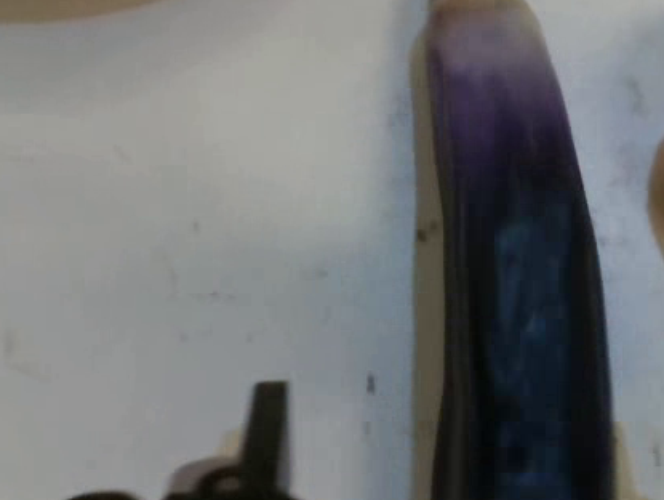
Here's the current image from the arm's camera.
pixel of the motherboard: Not in frame
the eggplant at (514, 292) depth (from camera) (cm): 21.8
